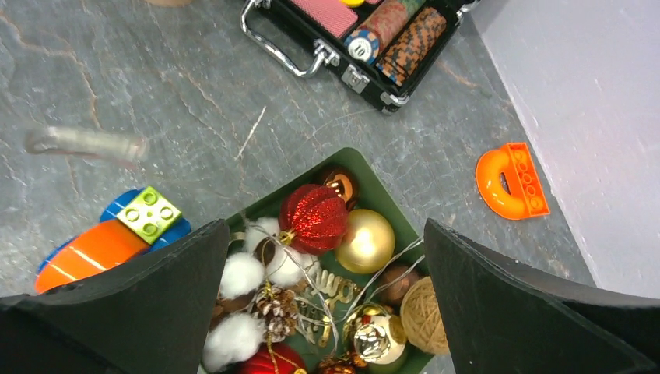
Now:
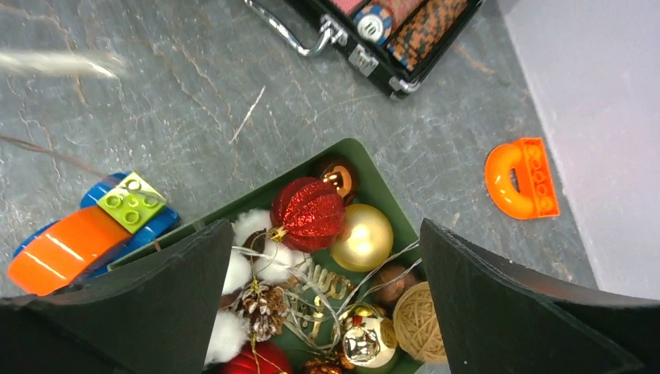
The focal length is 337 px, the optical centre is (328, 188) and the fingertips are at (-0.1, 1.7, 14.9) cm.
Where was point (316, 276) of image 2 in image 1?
[324, 280]
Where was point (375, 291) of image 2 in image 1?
[381, 291]
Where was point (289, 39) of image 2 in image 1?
[285, 62]
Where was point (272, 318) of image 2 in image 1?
[285, 319]
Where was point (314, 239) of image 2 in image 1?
[322, 240]
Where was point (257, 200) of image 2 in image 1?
[264, 210]
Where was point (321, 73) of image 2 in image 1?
[316, 92]
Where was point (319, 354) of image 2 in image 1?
[331, 357]
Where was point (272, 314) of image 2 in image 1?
[285, 316]
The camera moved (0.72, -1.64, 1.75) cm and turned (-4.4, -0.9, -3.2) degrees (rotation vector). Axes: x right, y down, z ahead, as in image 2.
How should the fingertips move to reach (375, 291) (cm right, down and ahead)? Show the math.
Same point in image 1: (381, 291)
Lens distortion: small
Without the rotation = (381, 291) rotated by (4.4, 0.9, 3.2) degrees = (380, 266)
Parallax in y = 266 − 291 = -25 px
Pixels from centre = 266 − 188 = 78 px
Depth = (focal length × move down − pixels from centre × move ahead) ÷ parallax = (337 × (-1.64) − 78 × 1.75) ÷ (-25) = (-552.68 − 136.5) ÷ (-25) = -689.18 ÷ (-25) = 27.6 cm
Right of the camera = (x − centre x) × depth ÷ focal length = (375 − 328) × 27.6 ÷ 337 = 3.8 cm
Down from the camera = (y − centre y) × depth ÷ focal length = (291 − 188) × 27.6 ÷ 337 = 8.4 cm
From the fingertips = (right, down, depth) − fingertips = (3.8, 8.4, 27.6) − (-0.1, 1.7, 14.9) = (3.9, 6.7, 12.7) cm
Between the fingers? no
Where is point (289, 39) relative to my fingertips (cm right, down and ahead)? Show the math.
Same point in image 1: (285, 62)
Lens distortion: small
Without the rotation = (285, 62) rotated by (4.4, 0.9, 3.2) degrees = (297, 30)
Parallax in y = 30 − 39 = -9 px, too small to triangulate
Estimated depth ≈ 33.8 cm
Right of the camera = (x − centre x) × depth ÷ focal length = (289 − 328) × 33.8 ÷ 337 = -3.9 cm
Down from the camera = (y − centre y) × depth ÷ focal length = (39 − 188) × 33.8 ÷ 337 = -14.9 cm
From the fingertips = (right, down, depth) − fingertips = (-3.9, -14.9, 33.8) − (-0.1, 1.7, 14.9) = (-3.8, -16.6, 18.9) cm
Between the fingers? no
